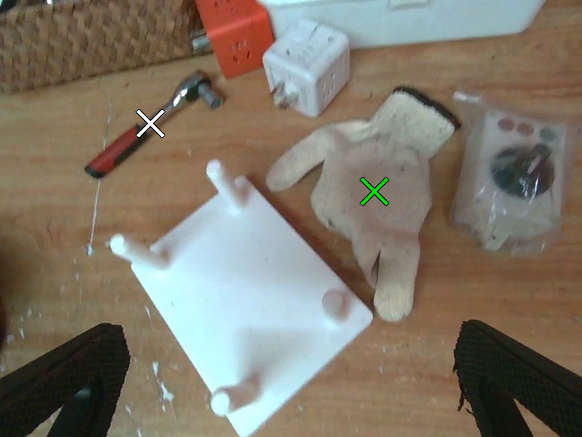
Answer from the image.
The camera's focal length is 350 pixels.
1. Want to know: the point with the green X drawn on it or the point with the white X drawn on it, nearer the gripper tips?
the point with the green X drawn on it
